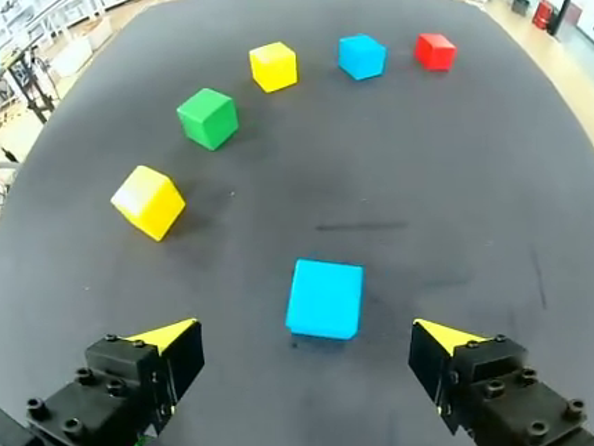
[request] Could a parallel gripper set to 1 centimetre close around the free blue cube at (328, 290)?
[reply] no
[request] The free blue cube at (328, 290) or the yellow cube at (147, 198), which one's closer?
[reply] free blue cube
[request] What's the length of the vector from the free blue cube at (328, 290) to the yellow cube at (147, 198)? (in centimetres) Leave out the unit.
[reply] 11.1
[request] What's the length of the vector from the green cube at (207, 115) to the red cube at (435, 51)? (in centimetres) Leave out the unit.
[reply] 22.3
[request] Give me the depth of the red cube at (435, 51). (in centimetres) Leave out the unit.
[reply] 23.7
